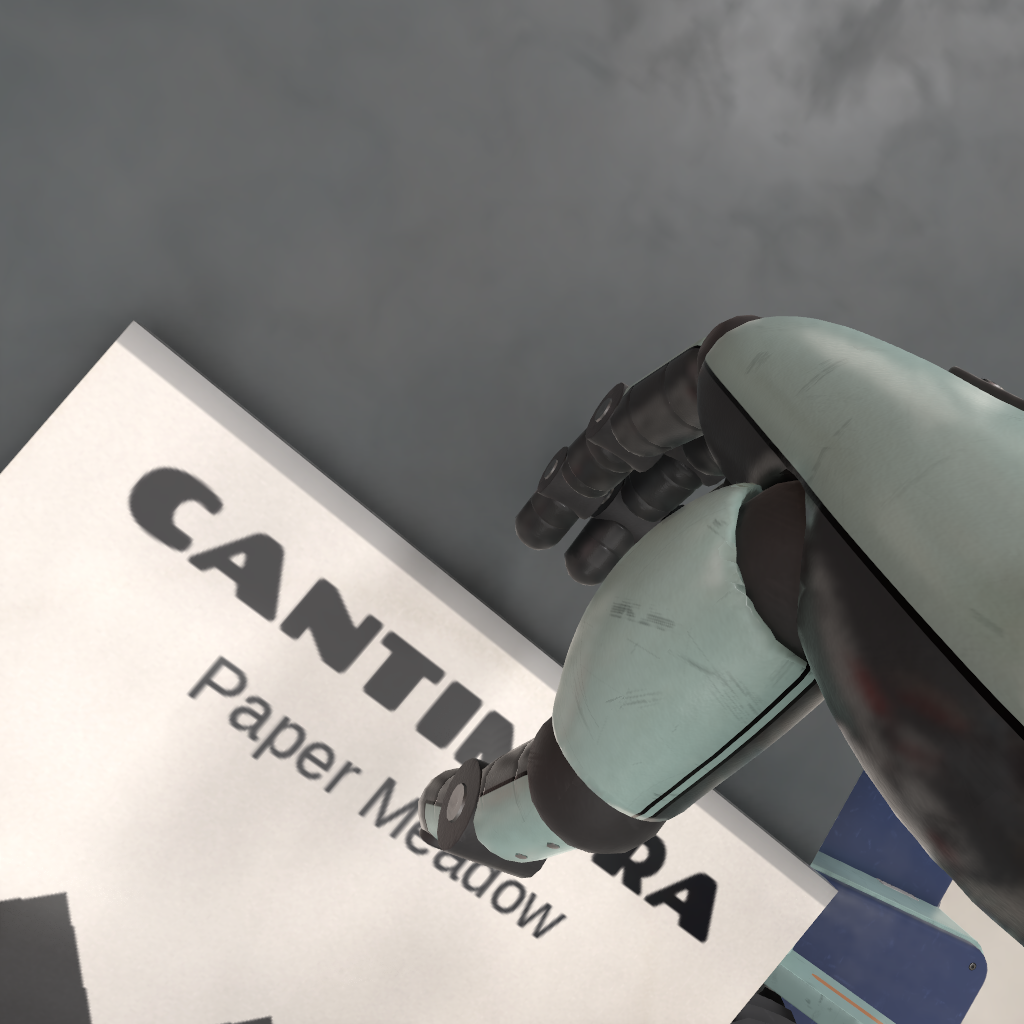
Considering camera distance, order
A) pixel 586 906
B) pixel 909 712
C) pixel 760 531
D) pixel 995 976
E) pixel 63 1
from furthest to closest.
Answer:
pixel 995 976, pixel 586 906, pixel 63 1, pixel 760 531, pixel 909 712

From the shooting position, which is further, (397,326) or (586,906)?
(586,906)

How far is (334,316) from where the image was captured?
24.4 centimetres

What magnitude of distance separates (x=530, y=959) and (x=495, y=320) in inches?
8.80

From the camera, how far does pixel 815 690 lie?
8.8 cm

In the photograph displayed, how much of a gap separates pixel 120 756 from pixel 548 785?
0.599ft

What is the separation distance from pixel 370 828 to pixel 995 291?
0.979ft

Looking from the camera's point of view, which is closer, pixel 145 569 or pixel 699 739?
pixel 699 739

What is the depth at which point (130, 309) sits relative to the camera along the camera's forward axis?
0.233m

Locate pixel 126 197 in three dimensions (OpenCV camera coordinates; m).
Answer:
(-0.116, -0.095, 0.229)

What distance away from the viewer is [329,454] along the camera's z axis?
249mm

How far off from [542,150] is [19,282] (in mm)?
167

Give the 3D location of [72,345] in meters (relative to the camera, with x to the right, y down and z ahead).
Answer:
(-0.134, -0.051, 0.232)

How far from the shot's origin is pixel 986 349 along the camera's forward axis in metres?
0.289

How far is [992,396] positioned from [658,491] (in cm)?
10.9

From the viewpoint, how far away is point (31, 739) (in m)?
0.230

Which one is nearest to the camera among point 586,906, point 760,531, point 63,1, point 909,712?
point 909,712

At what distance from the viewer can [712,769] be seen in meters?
0.096

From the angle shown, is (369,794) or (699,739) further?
(369,794)

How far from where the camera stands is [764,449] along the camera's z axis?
0.097 metres

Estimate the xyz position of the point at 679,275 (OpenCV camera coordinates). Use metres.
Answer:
(0.058, -0.082, 0.263)

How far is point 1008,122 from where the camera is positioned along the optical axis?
0.914 feet

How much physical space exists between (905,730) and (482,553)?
0.668ft
